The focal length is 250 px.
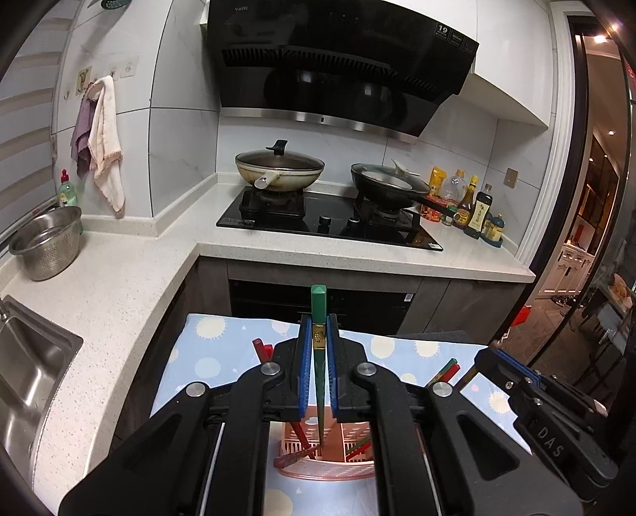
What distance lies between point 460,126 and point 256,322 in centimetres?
131.7

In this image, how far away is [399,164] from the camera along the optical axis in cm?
82.6

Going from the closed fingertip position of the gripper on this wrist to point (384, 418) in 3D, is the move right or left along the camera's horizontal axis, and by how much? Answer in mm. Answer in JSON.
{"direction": "right", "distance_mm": 19}

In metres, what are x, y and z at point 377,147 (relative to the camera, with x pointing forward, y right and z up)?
(1.057, 0.277, 0.522)

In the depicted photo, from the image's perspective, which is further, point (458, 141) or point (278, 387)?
point (458, 141)

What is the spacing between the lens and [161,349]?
1.254ft

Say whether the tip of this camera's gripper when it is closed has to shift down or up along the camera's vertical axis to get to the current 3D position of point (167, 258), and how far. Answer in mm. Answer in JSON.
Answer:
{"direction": "up", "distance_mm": 32}

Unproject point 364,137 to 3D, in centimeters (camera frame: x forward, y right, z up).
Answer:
(102.9, 21.5, 56.3)

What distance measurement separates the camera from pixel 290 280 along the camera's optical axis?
69.4 cm

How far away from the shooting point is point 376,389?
0.068 meters

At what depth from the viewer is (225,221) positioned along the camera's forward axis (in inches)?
27.89

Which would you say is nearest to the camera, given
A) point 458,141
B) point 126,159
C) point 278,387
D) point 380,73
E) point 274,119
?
point 278,387

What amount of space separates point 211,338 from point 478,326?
1073mm

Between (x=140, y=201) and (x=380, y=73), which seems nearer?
(x=140, y=201)

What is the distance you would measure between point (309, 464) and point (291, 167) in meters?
0.764

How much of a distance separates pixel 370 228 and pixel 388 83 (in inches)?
23.01

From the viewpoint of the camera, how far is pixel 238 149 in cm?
102.1

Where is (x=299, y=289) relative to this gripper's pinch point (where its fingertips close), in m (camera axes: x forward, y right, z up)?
(0.586, -0.056, -0.060)

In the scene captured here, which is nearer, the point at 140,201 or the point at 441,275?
the point at 140,201

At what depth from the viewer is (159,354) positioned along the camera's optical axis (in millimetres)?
369

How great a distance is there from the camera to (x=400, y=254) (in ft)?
2.360

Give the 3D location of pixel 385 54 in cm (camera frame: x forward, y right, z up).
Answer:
(56.8, 21.8, 66.0)

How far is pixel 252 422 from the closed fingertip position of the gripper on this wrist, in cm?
8.0

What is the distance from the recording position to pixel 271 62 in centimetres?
66.7

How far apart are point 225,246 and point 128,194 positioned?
332 millimetres

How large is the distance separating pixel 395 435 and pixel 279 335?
0.413 metres

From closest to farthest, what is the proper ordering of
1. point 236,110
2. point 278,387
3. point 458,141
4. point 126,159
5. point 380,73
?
point 278,387
point 126,159
point 380,73
point 236,110
point 458,141
